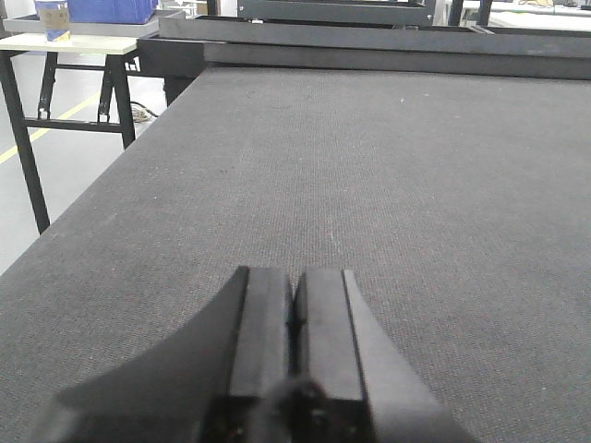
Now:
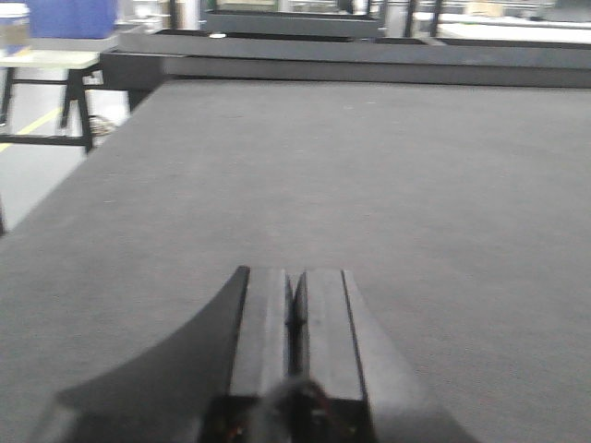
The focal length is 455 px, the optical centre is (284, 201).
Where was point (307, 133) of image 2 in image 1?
[360, 127]
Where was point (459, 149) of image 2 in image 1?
[530, 148]
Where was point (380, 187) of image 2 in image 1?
[448, 191]
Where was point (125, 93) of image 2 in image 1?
[162, 80]
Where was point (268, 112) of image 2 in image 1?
[315, 103]
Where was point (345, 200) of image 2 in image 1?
[410, 205]
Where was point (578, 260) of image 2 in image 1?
out of view
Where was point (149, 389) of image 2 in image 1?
on the gripper
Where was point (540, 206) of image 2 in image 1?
out of view
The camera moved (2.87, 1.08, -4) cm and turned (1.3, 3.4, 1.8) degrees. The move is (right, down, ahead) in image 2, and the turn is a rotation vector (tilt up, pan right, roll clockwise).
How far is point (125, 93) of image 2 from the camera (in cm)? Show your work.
Same point in image 1: (162, 80)
Lens distortion: small
Corrected for the turn = (162, 80) rotated by (-1.3, -3.4, -1.8) degrees = (130, 93)
Parallax in x = 130 - 125 = 5 px, too small to triangulate
Depth by eye ≈ 101.6 cm
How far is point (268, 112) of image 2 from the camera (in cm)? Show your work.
Same point in image 1: (315, 103)
Lens distortion: small
Corrected for the turn = (315, 103) rotated by (-1.3, -3.4, -1.8) degrees = (285, 113)
Parallax in x = 285 - 268 = 17 px
Pixels from centre = 285 - 284 = 1 px
Depth = (focal length × move right - pixels from centre × move ahead) / parallax = (455 × 2.87 - 1 × (-4)) / 17 = (1305.85 - (-4)) / 17 = 1309.85 / 17 = 77.0 cm
